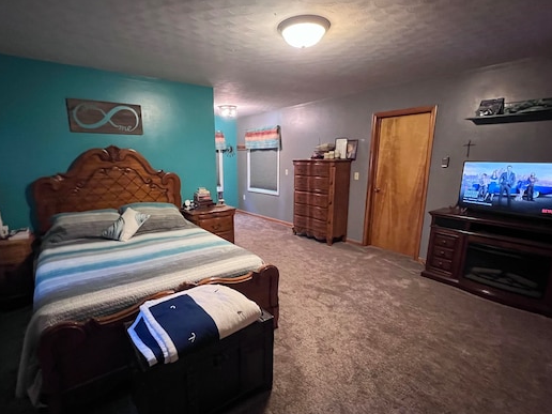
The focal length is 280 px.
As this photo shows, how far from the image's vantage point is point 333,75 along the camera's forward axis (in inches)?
135

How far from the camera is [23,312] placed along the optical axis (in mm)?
2434

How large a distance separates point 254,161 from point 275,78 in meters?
3.05

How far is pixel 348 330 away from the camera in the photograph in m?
2.32

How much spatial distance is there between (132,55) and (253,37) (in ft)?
4.01

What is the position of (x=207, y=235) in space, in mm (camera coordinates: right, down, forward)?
(-701, 296, 2802)

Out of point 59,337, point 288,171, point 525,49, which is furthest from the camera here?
point 288,171

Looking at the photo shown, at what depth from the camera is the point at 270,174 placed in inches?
241

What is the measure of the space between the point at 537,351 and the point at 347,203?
2.93 metres

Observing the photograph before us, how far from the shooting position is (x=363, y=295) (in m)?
2.91

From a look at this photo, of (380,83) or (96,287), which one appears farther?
(380,83)

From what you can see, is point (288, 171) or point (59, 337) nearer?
point (59, 337)

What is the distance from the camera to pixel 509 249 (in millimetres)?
2785

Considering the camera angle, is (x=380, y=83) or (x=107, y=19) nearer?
(x=107, y=19)

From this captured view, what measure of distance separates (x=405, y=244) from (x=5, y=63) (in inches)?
198

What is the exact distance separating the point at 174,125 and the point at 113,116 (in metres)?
0.72

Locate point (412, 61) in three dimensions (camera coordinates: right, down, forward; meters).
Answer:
(1.38, -1.47, 2.99)

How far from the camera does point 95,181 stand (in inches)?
122

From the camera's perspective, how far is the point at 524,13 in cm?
202

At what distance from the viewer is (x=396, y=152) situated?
13.4 feet

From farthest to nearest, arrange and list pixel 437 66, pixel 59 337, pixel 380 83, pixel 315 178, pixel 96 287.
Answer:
pixel 315 178
pixel 380 83
pixel 437 66
pixel 96 287
pixel 59 337

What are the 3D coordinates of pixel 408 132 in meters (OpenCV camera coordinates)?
(1.77, -1.00, 3.93)

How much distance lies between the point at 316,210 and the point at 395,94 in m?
1.98
